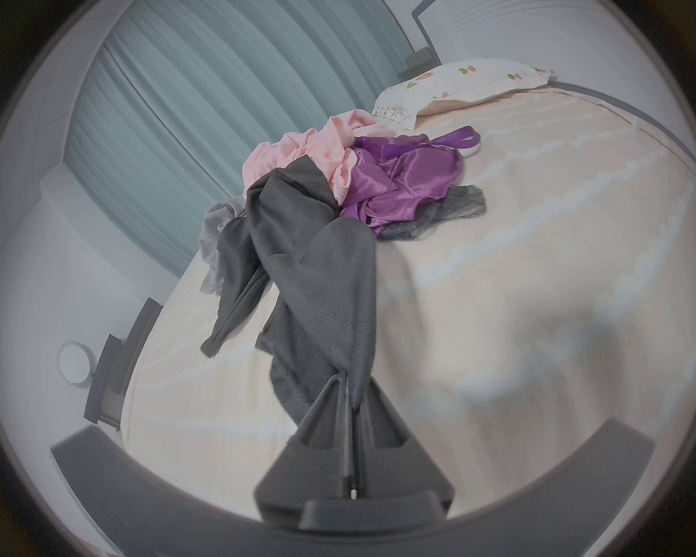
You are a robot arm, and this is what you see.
<question>Relative to the camera, is the surface at <382, 147> farther off than the surface at <414, 415>?</question>
<answer>Yes.</answer>
<question>Quick one: the surface at <328, 266> nearer the lens than the surface at <382, 218>?</question>
<answer>Yes.</answer>
<question>What's the z-distance of the surface at <304, 243> from the camera (cm)?</question>
<answer>15.6 cm.</answer>
